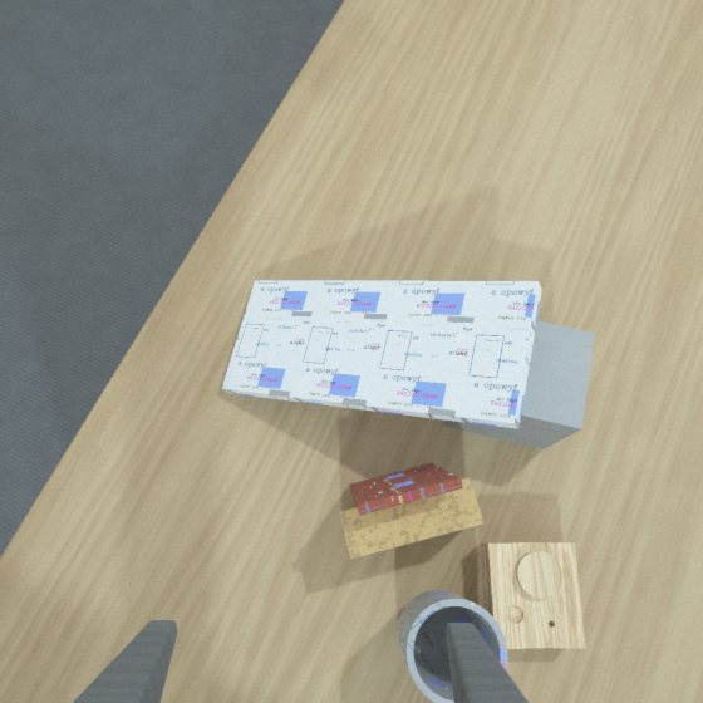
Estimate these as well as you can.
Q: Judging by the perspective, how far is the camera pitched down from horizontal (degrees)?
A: 73
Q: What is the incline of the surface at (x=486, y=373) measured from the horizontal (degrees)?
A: 27
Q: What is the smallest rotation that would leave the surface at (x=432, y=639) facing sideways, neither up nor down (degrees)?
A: 90
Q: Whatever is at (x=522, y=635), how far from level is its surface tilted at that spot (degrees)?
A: 0
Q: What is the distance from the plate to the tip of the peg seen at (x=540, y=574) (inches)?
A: 0.3
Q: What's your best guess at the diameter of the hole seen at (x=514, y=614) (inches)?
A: 0.5
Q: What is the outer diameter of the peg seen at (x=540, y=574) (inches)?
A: 1.3
